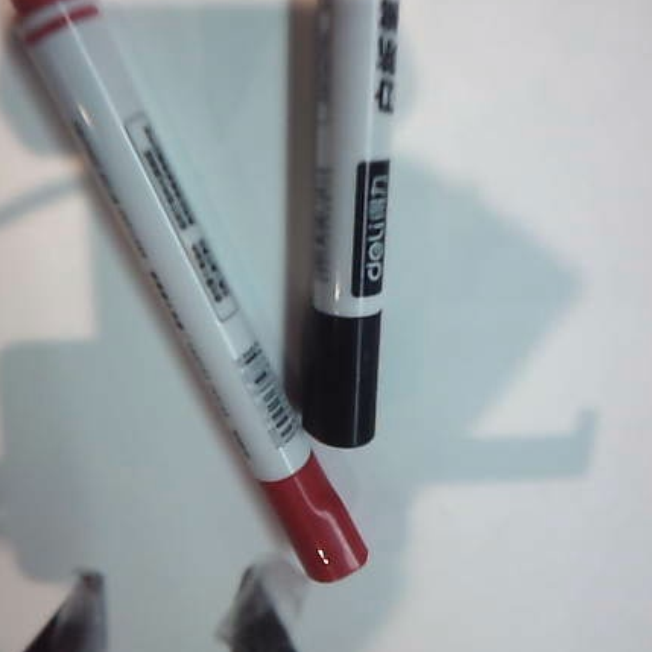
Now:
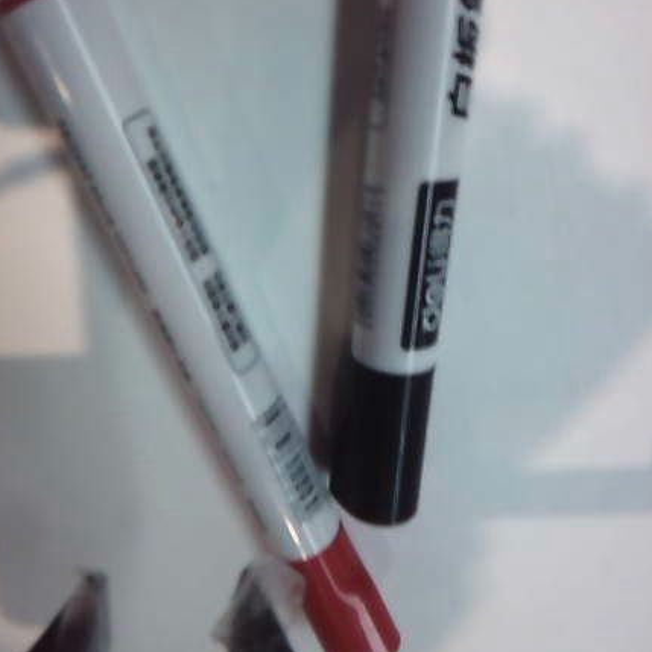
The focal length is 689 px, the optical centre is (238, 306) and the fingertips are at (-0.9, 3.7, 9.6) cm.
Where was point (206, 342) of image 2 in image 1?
[194, 295]
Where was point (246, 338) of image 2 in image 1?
[227, 293]
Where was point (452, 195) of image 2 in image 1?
[384, 172]
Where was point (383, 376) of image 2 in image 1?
[340, 318]
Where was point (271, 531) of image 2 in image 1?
[254, 456]
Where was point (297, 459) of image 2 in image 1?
[272, 394]
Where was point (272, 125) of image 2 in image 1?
[242, 125]
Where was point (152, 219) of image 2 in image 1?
[149, 196]
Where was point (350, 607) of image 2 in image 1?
[323, 520]
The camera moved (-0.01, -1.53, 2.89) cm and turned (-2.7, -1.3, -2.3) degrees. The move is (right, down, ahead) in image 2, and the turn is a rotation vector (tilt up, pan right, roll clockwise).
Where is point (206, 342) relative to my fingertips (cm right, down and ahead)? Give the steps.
In image 1: (194, 295)
Lens distortion: small
Without the rotation = (194, 295) rotated by (2.7, 1.3, 2.3) degrees = (211, 261)
Parallax in y = 261 - 342 = -81 px
Pixels from centre = 261 - 306 = -45 px
Depth = (focal length * move down - pixels from centre * move ahead) / parallax = (689 * (-1.53) - (-45) * 2.89) / (-81) = (-1054.17 - (-130.05)) / (-81) = -924.12 / (-81) = 11.4 cm
Right of the camera = (x - centre x) * depth / focal length = (206 - 238) * 11.4 / 689 = -0.5 cm
Down from the camera = (y - centre y) * depth / focal length = (342 - 306) * 11.4 / 689 = 0.6 cm
From the fingertips = (right, down, depth) - fingertips = (-0.5, 0.6, 11.4) - (-0.9, 3.7, 9.6) = (0.4, -3.1, 1.8) cm
Between the fingers? no
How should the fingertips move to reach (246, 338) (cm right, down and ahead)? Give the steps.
In image 1: (227, 293)
Lens distortion: small
Without the rotation = (227, 293) rotated by (2.7, 1.3, 2.3) degrees = (244, 260)
Parallax in y = 260 - 338 = -78 px
Pixels from centre = 260 - 306 = -46 px
Depth = (focal length * move down - pixels from centre * move ahead) / parallax = (689 * (-1.53) - (-46) * 2.89) / (-78) = (-1054.17 - (-132.94)) / (-78) = -921.23 / (-78) = 11.8 cm
Right of the camera = (x - centre x) * depth / focal length = (246 - 238) * 11.8 / 689 = 0.1 cm
Down from the camera = (y - centre y) * depth / focal length = (338 - 306) * 11.8 / 689 = 0.5 cm
From the fingertips = (right, down, depth) - fingertips = (0.1, 0.5, 11.8) - (-0.9, 3.7, 9.6) = (1.0, -3.2, 2.2) cm
Between the fingers? no
